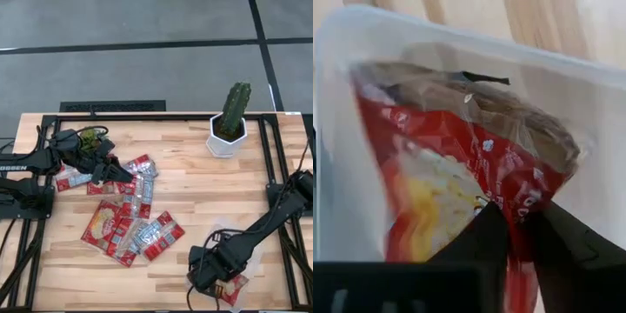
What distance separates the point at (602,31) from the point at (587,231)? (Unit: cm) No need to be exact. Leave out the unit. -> 11
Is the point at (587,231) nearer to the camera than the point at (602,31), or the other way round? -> point at (587,231)
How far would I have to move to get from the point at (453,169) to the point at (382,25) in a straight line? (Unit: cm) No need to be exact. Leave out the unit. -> 10
